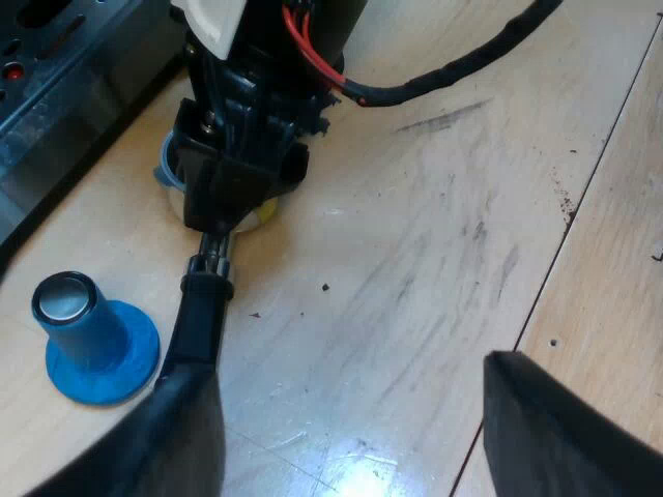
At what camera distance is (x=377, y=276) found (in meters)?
0.338

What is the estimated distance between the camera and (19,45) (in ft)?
1.055

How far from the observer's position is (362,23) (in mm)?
426

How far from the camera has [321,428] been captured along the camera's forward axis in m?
0.298

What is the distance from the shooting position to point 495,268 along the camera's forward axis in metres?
0.345

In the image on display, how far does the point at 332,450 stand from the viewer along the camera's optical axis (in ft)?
0.962

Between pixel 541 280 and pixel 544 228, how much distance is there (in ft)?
0.111

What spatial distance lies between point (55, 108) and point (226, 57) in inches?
4.89

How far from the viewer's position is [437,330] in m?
0.326

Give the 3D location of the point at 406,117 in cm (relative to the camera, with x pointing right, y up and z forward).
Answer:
(4.2, 9.1, 39.1)

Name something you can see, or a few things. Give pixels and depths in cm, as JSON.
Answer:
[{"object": "blue tamper", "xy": [94, 343], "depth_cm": 26.0}]

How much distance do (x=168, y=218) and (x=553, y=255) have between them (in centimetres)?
21.4

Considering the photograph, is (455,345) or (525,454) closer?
(525,454)

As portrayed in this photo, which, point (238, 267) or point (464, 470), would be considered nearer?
point (464, 470)

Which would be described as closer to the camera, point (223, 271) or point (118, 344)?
point (118, 344)

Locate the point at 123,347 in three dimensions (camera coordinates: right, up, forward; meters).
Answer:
(-0.098, -0.038, 0.285)

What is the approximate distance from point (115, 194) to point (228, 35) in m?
0.157

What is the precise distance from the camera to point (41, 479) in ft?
0.912
